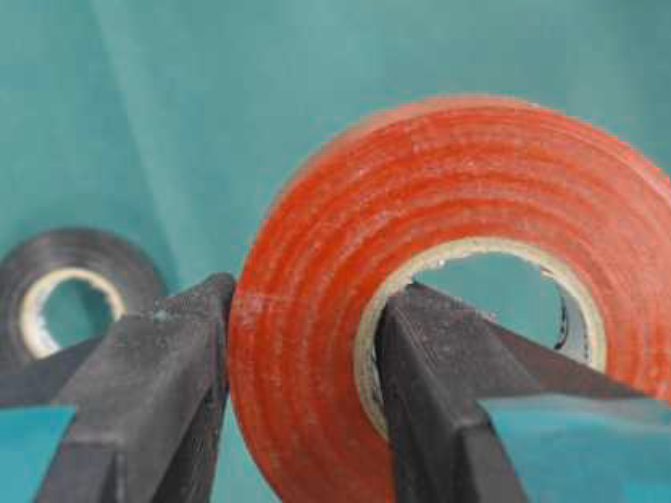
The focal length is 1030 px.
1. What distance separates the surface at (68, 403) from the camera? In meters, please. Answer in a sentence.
The distance between the lens and the surface at (68, 403) is 0.093 m.
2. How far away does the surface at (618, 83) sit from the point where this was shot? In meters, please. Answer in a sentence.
The distance between the lens and the surface at (618, 83) is 0.393 m.
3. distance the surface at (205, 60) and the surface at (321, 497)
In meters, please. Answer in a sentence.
The distance separating the surface at (205, 60) and the surface at (321, 497) is roughly 0.266 m.
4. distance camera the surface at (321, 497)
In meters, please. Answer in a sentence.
In camera coordinates, the surface at (321, 497) has a depth of 0.146 m.
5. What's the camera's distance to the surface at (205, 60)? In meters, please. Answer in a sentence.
From the viewpoint of this photo, the surface at (205, 60) is 0.385 m away.
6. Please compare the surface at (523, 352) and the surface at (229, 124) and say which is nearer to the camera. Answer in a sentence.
Comparing the surface at (523, 352) and the surface at (229, 124), the smaller distance from the camera belongs to the surface at (523, 352).
